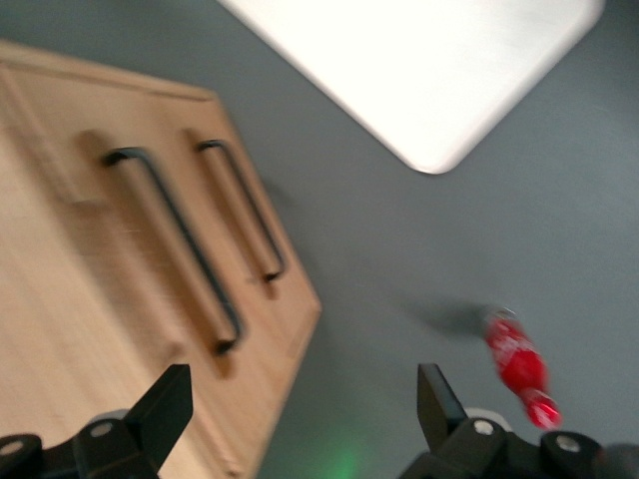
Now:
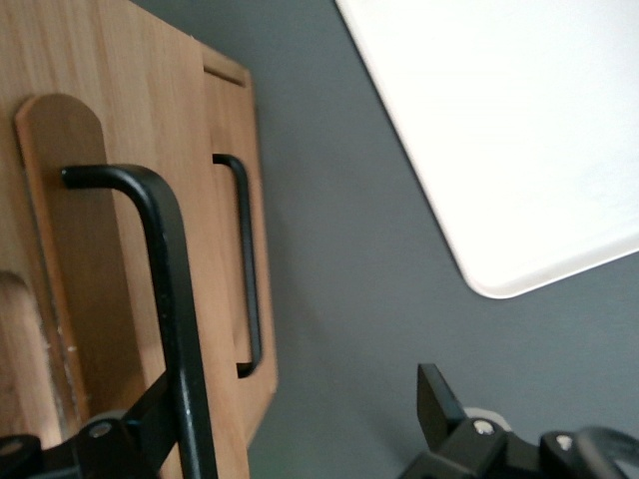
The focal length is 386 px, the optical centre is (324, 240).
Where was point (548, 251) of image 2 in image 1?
[467, 121]
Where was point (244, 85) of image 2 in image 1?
[210, 99]
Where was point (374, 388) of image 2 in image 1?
[389, 277]
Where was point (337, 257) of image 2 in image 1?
[323, 189]
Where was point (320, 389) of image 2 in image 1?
[351, 294]
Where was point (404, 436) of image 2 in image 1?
[427, 305]
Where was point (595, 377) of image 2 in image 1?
[543, 200]
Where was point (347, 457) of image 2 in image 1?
[393, 339]
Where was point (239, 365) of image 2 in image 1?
[274, 272]
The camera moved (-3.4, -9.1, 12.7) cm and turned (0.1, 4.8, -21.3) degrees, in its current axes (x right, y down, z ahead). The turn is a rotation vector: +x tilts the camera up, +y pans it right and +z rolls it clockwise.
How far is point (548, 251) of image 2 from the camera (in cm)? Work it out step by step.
Same point in image 1: (467, 121)
Lens distortion: small
Corrected for the turn = (467, 121) rotated by (-0.1, -4.8, 21.3) degrees = (464, 178)
Disparity in x = 464 - 548 = -84 px
Pixels from centre = 464 - 324 = 140 px
Depth = (focal length * move right - pixels from centre * move ahead) / disparity = (386 * (-3.4) - 140 * 12.7) / (-84) = (-1312.4 - 1778) / (-84) = -3090.4 / (-84) = 36.8 cm
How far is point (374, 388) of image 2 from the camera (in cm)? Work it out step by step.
Same point in image 1: (389, 277)
Lens distortion: small
Corrected for the turn = (389, 277) rotated by (-0.1, -4.8, 21.3) degrees = (339, 292)
Disparity in y = 292 - 388 = -96 px
Pixels from centre = 292 - 240 = 52 px
Depth = (focal length * move down - pixels from centre * move ahead) / disparity = (386 * (-9.1) - 52 * 12.7) / (-96) = (-3512.6 - 660.4) / (-96) = -4173 / (-96) = 43.5 cm
